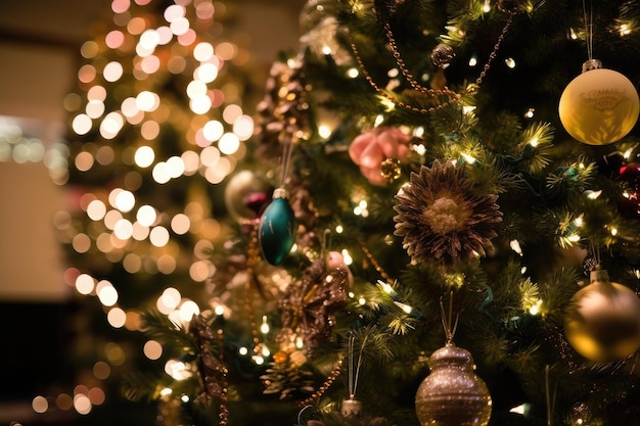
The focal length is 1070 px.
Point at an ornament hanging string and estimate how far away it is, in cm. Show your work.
Position in the image: (353, 368)
Edges: (351, 398), (353, 334)
Apparent span = sqrt((353 - 351)**2 + (398 - 334)**2) = 64 px
True span ~ 5.9 cm
Distance = focal length * true span / apparent span = 1070 * 5.9 / 64 = 98.6 cm
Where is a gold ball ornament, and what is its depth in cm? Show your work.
Position in the image: (599, 105)
Edges: (584, 142), (613, 71)
Apparent span = sqrt((613 - 584)**2 + (142 - 71)**2) = 77 px
True span ~ 6.8 cm
Distance = focal length * true span / apparent span = 1070 * 6.8 / 77 = 94.5 cm
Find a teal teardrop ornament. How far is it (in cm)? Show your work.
Position in the image: (277, 229)
Edges: (273, 264), (281, 188)
Apparent span = sqrt((281 - 273)**2 + (264 - 188)**2) = 76 px
True span ~ 7.5 cm
Distance = focal length * true span / apparent span = 1070 * 7.5 / 76 = 105.6 cm
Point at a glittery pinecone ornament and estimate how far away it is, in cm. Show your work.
Position in the image: (445, 217)
Edges: (402, 188), (492, 247)
Apparent span = sqrt((492 - 402)**2 + (247 - 188)**2) = 108 px
True span ~ 9.4 cm
Distance = focal length * true span / apparent span = 1070 * 9.4 / 108 = 93.1 cm
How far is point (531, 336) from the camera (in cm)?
96.3
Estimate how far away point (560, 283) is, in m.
0.937
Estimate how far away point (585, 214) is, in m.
0.971
